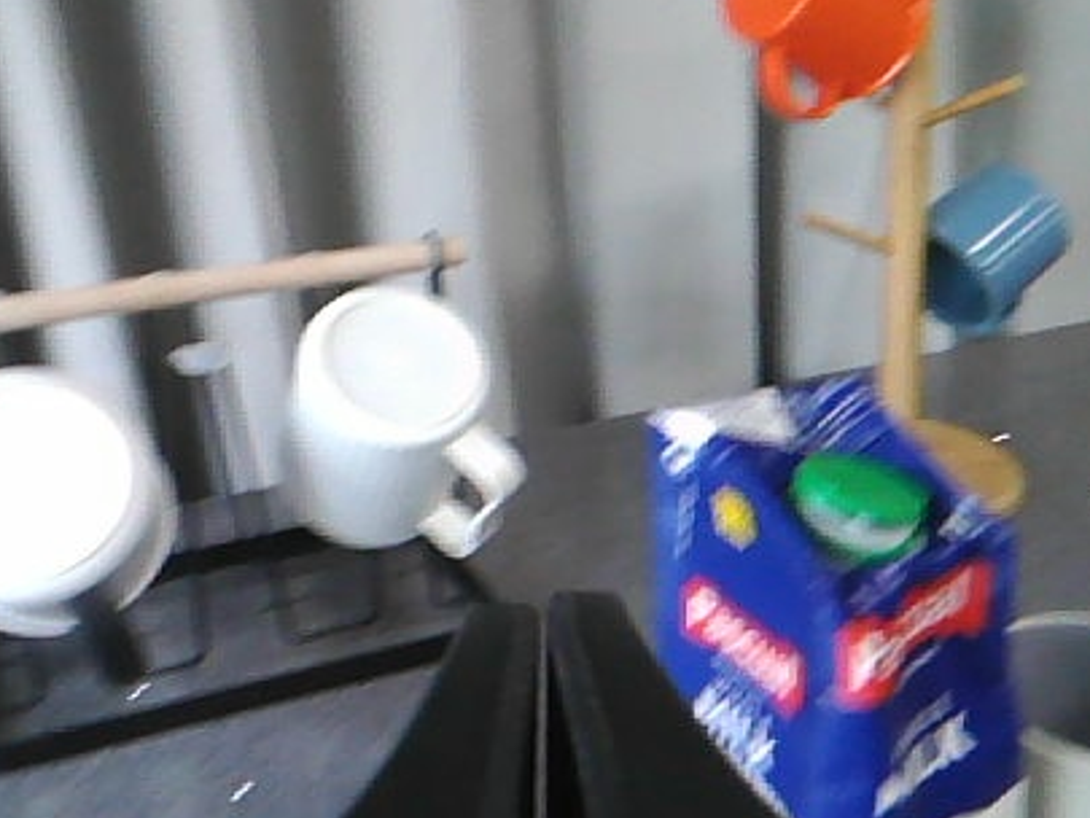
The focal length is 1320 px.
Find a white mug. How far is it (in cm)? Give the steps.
Location: (388, 394)
Edge pixels: (289, 410), (485, 426)
Span in pixels = sqrt((485 - 289)^2 + (426 - 410)^2) = 197 px
Physical span ≈ 7.8 cm
Depth = focal length * physical span / span in pixels = 1320 * 7.8 / 197 = 52.3 cm
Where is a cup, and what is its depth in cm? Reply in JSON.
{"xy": [835, 12], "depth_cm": 58.7}
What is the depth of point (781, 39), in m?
0.592
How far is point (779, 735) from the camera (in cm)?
32.9
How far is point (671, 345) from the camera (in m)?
0.816
